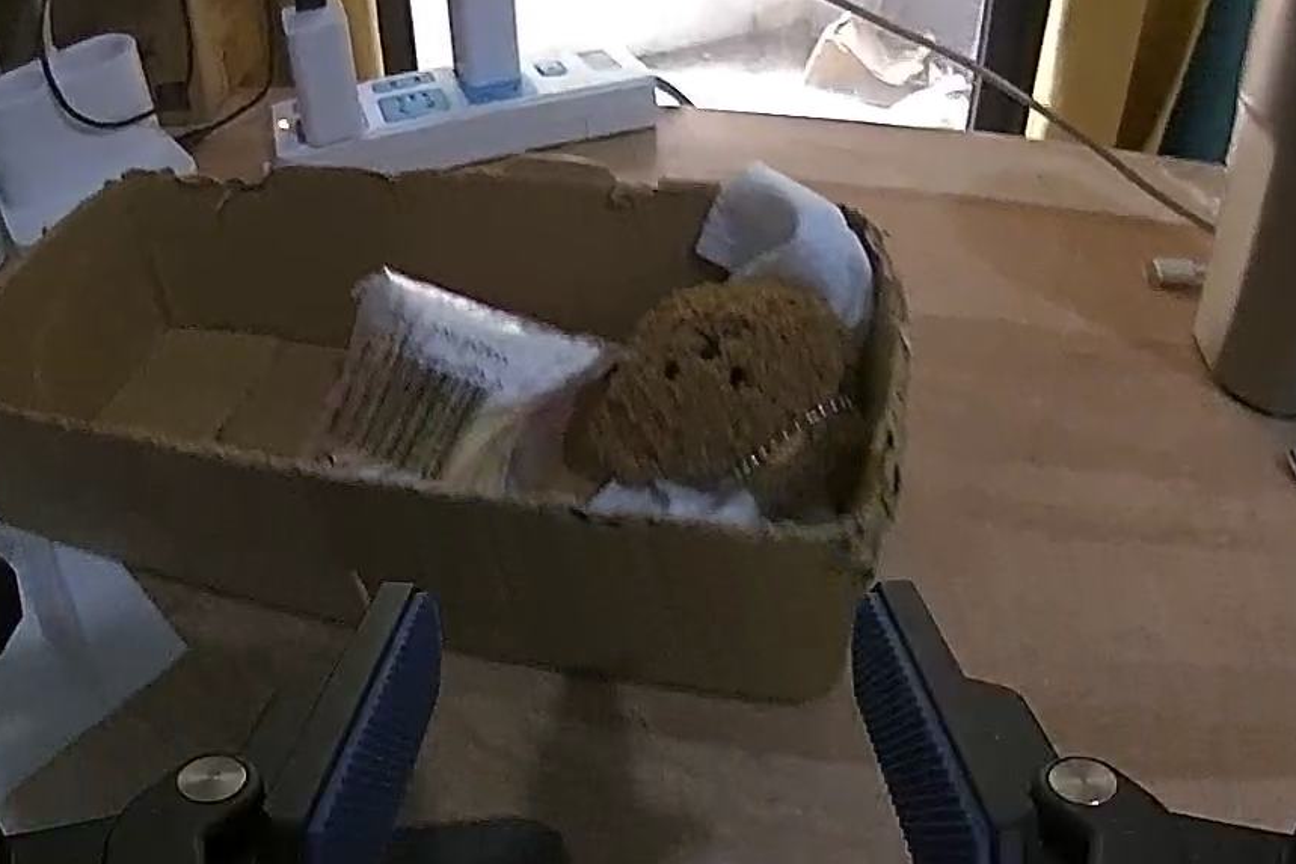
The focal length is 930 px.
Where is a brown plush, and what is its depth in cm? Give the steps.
Location: (712, 394)
Opposite edges: (700, 486), (735, 282)
Size in pixels = √((735 − 700)² + (486 − 282)²) = 207 px
Physical size ≈ 5.3 cm
Depth = focal length × physical size / size in pixels = 930 × 5.3 / 207 = 23.8 cm
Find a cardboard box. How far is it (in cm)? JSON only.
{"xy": [133, 400], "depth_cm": 29.4}
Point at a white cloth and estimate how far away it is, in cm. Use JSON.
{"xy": [771, 223], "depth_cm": 24.7}
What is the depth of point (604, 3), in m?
2.167
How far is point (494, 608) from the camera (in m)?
0.198
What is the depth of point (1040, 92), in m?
0.931
